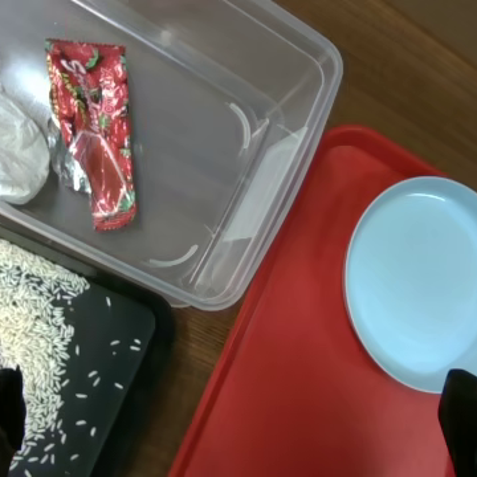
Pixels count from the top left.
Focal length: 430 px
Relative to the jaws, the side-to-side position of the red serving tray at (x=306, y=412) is 2.3 in right.
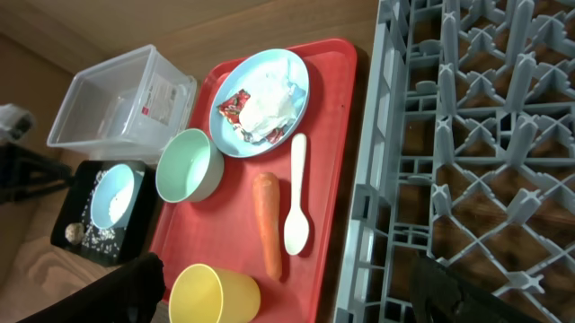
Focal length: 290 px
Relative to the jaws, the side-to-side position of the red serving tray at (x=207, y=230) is 4.6 in left.
